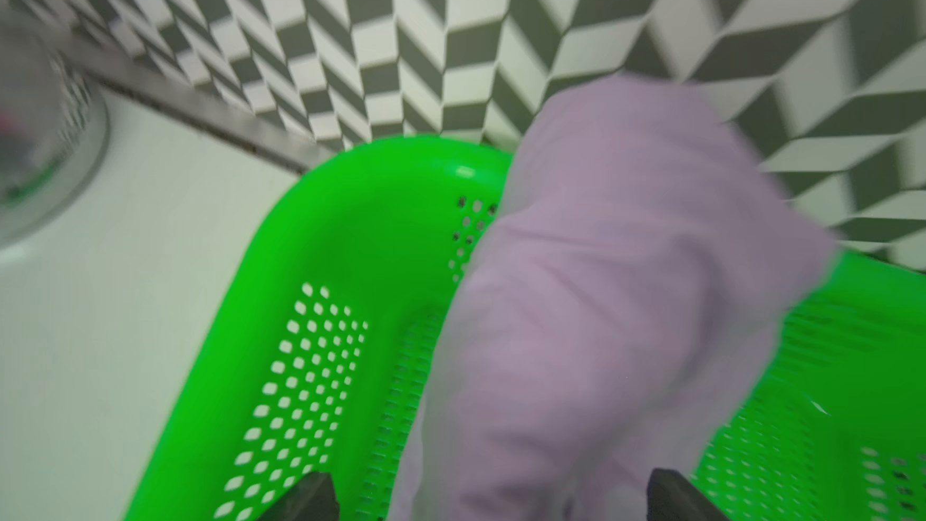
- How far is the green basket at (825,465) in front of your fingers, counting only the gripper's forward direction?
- Roughly 3.7 inches.
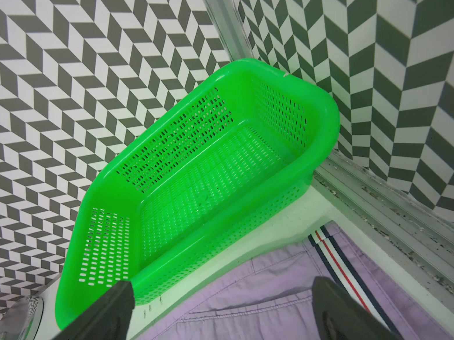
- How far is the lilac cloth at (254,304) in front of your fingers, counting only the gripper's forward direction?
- Roughly 2.6 inches.
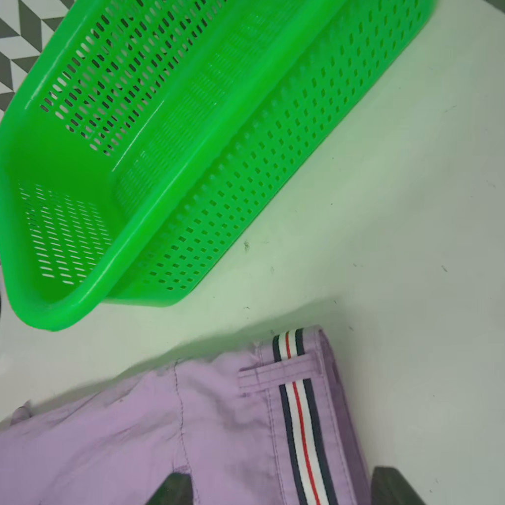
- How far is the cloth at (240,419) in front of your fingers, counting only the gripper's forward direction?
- Roughly 3.5 inches.
